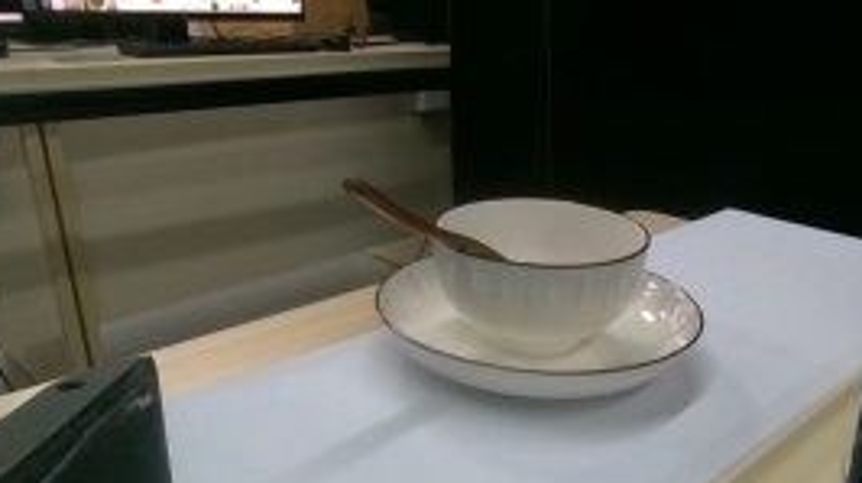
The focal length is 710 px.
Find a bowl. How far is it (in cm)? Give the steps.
Pixel: (539, 299)
Opposite edges: (439, 277), (643, 277)
Size in pixels = 643 - 439 = 204 px
Real size ≈ 10.3 cm
Depth = focal length * real size / size in pixels = 710 * 10.3 / 204 = 35.8 cm
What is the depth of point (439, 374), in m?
0.38
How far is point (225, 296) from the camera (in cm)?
183.9
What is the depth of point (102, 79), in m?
1.16
